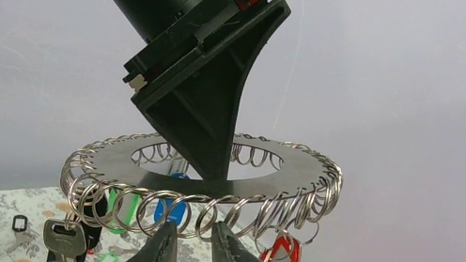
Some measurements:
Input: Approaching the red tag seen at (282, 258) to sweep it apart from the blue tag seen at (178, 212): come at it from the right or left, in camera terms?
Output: left
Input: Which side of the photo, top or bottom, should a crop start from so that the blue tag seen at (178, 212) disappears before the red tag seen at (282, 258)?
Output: top
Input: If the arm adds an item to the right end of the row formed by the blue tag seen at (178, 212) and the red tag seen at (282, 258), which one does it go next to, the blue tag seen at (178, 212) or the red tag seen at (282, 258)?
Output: the red tag
